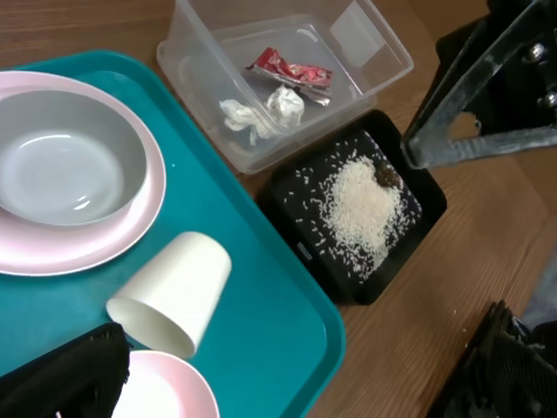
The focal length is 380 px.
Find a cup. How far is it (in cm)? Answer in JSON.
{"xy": [175, 289], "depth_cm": 27.5}
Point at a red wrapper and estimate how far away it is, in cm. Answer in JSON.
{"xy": [289, 70], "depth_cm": 50.3}
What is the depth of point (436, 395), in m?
0.470
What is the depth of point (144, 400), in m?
0.290
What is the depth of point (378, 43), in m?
0.566
